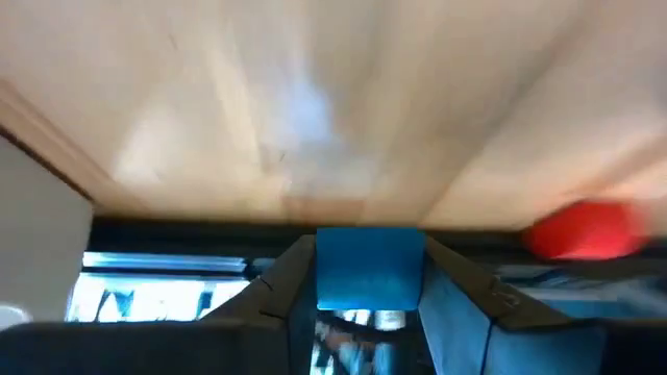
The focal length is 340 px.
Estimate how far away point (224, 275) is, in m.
0.213
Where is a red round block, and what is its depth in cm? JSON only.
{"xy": [594, 230], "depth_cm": 15.6}
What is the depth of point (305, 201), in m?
0.158
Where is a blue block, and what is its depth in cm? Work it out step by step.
Position in the image: (369, 256)
Edges: (370, 228), (370, 308)
Span in the image = 308 − 228 = 80 px
Real span ≈ 2.3 cm
Distance = focal length × real span ÷ span in the image = 340 × 2.3 ÷ 80 = 9.8 cm
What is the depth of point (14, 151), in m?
0.111
